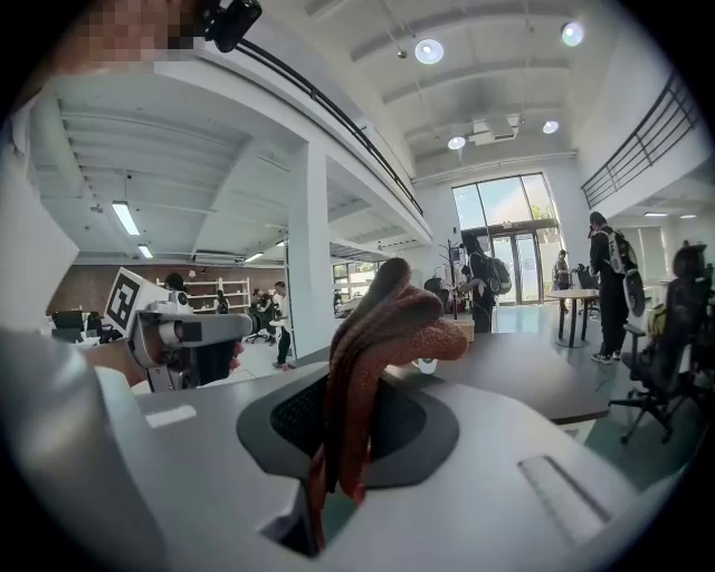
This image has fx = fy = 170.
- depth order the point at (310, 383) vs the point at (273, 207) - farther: The point at (273, 207).
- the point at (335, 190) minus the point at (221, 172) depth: 4 ft.
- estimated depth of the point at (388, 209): 9 ft.
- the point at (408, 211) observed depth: 12 ft.
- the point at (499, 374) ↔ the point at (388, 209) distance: 9 ft.
